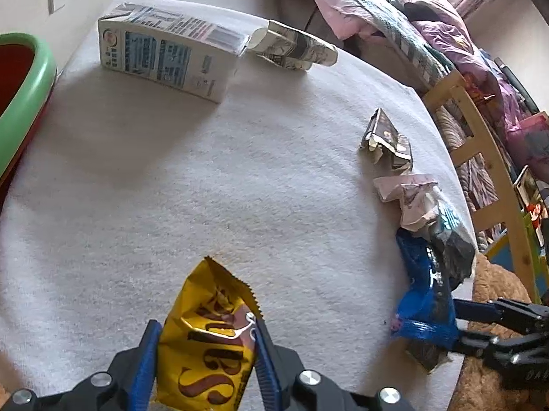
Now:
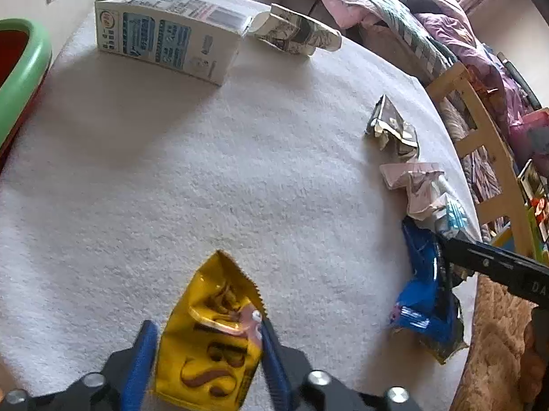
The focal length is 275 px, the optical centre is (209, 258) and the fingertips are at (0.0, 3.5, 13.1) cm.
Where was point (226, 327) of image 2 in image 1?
[220, 335]
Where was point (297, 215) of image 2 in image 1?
[292, 230]
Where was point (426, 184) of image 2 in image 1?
[419, 195]
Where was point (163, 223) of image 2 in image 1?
[165, 239]
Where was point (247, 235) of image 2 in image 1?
[243, 250]
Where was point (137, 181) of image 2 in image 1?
[140, 198]
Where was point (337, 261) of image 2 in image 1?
[330, 273]
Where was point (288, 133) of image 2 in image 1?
[284, 150]
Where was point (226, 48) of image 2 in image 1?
[224, 67]
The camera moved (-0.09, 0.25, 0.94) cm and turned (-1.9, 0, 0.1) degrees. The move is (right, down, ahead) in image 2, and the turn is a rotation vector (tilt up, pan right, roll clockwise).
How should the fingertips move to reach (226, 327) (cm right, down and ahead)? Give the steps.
Same point in image 1: (220, 335)
Lens distortion: small
Corrected for the turn = (220, 335) rotated by (1.9, 0, -0.1) degrees = (220, 325)
Disparity in x = 220 − 226 = -6 px, too small to triangulate
Estimated depth ≈ 10.3 cm
Right of the camera = (x − centre x) × depth / focal length = (226 − 209) × 10.3 / 275 = 0.6 cm
Down from the camera = (y − centre y) × depth / focal length = (327 − 258) × 10.3 / 275 = 2.6 cm
From the fingertips = (right, down, depth) − fingertips = (0.6, 2.6, 10.3) − (0.0, 3.5, 13.1) = (0.6, -0.9, -2.8) cm
Would the fingertips close on that exact spot? maybe
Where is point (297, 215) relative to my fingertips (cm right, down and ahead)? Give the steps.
Same point in image 1: (292, 230)
Lens distortion: small
Corrected for the turn = (292, 230) rotated by (1.9, 0, -0.1) degrees = (292, 221)
Disparity in y = 221 − 215 = 6 px, too small to triangulate
Estimated depth ≈ 16.5 cm
Right of the camera ≈ 5.5 cm
Down from the camera ≈ -2.8 cm
From the fingertips = (right, down, depth) − fingertips = (5.5, -2.8, 16.5) − (0.0, 3.5, 13.1) = (5.5, -6.3, 3.4) cm
Would the fingertips close on that exact spot? no
